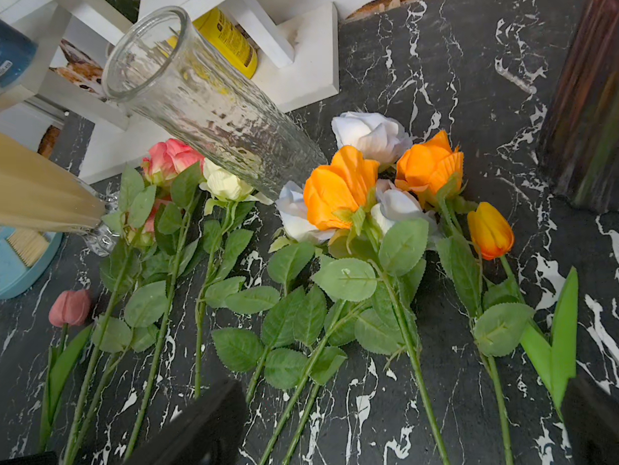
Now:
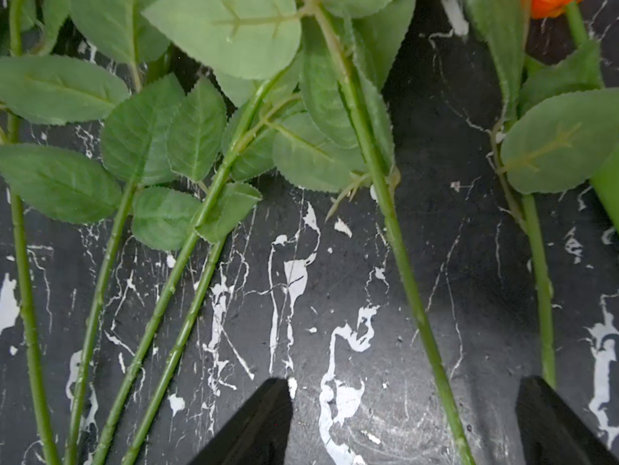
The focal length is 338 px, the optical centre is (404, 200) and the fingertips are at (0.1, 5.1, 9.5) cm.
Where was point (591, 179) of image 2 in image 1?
[523, 347]
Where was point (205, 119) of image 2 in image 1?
[314, 308]
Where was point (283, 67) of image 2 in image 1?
[367, 297]
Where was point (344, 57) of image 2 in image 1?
[394, 295]
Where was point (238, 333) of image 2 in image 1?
[326, 447]
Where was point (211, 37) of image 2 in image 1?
[336, 284]
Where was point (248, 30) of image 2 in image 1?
[353, 282]
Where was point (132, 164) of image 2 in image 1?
[273, 335]
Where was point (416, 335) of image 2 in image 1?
[436, 446]
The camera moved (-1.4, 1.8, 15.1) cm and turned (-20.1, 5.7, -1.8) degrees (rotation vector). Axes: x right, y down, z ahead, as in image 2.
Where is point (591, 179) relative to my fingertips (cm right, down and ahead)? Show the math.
Match in image 1: (523, 347)
Lens distortion: small
Without the rotation = (523, 347) rotated by (20.1, -5.7, 1.8) degrees = (476, 221)
Parallax in x = 476 - 591 = -115 px
Pixels from centre = 476 - 404 = 72 px
Depth = (focal length · move right - pixels from centre · move ahead) / parallax = (338 · (-1.4) - 72 · 15.1) / (-115) = (-473.2 - 1087.2) / (-115) = -1560.4 / (-115) = 13.6 cm
Right of the camera = (x - centre x) · depth / focal length = (591 - 404) · 13.6 / 338 = 7.5 cm
Down from the camera = (y - centre y) · depth / focal length = (179 - 200) · 13.6 / 338 = -0.8 cm
Offset = (right, down, depth) - fingertips = (7.5, -0.8, 13.6) - (0.1, 5.1, 9.5) = (7.4, -5.9, 4.1) cm
Is that point where the fingertips would close? no
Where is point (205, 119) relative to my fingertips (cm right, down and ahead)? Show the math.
Match in image 1: (314, 308)
Lens distortion: small
Without the rotation = (314, 308) rotated by (20.1, -5.7, 1.8) degrees = (280, 184)
Parallax in x = 280 - 205 = 75 px
Pixels from centre = 280 - 404 = -124 px
Depth = (focal length · move right - pixels from centre · move ahead) / parallax = (338 · (-1.4) - (-124) · 15.1) / 75 = (-473.2 - (-1872.4)) / 75 = 1399.2 / 75 = 18.7 cm
Right of the camera ≈ -11.0 cm
Down from the camera ≈ -4.2 cm
Offset = (right, down, depth) - fingertips = (-11.0, -4.2, 18.7) - (0.1, 5.1, 9.5) = (-11.1, -9.3, 9.2) cm
Is that point where the fingertips would close? no
